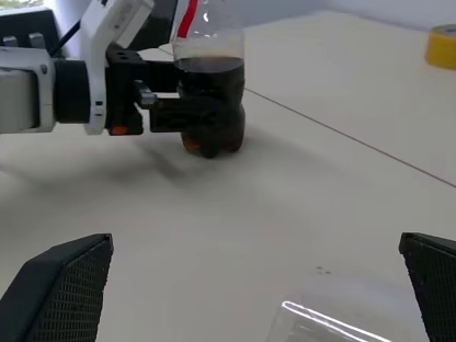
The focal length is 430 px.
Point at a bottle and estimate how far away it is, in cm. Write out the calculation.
Position in the image: (209, 38)
Opposite edges: (174, 57), (243, 57)
Apparent size = 243 − 174 = 69 px
True size ≈ 5.8 cm
Depth = focal length × true size / apparent size = 430 × 5.8 / 69 = 36.1 cm
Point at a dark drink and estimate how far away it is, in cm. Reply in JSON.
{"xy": [216, 77], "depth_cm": 35.7}
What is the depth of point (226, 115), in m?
0.377
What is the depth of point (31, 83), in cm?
32.3
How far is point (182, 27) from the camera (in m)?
0.340
